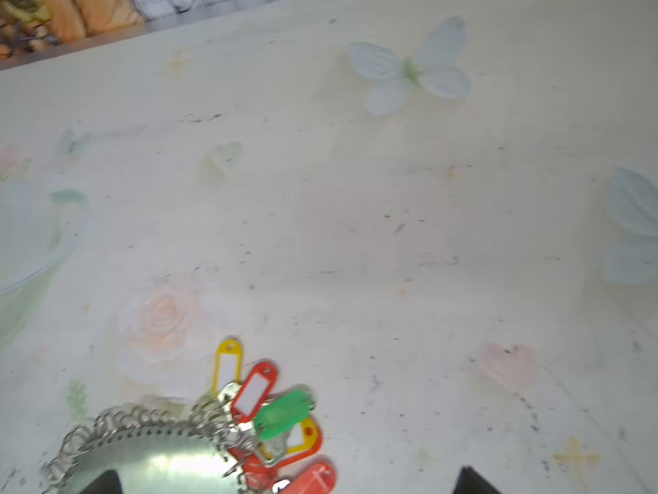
Input: In the camera image, if the gripper moves a little to the left, is it moving toward or away from the yellow tag located at (x=228, y=365)?
Output: toward
Input: To slide the yellow tag located at (x=228, y=365) away from the centre of the photo, which side of it should I push, left or right?
Output: right
